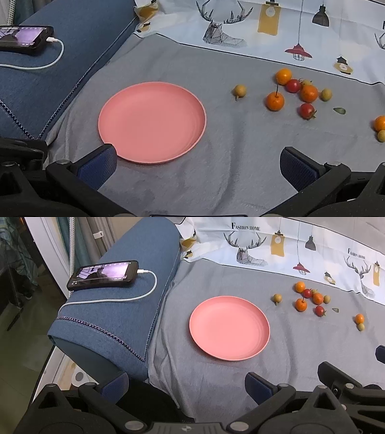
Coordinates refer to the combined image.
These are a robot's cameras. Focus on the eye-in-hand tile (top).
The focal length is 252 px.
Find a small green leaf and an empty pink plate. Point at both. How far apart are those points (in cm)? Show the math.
Small green leaf: pixel (339, 111), depth ≈ 50.5 cm
Empty pink plate: pixel (152, 121), depth ≈ 47.1 cm
Offset across the image ≈ 40.8 cm
Depth offset = 50.5 - 47.1 = 3.4 cm
Straight-line distance = √(offset across the image² + depth offset²) = √(40.8² + 3.4²) = 40.9 cm
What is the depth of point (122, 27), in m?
0.67
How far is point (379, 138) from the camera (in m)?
0.44
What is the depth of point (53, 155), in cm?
37.7
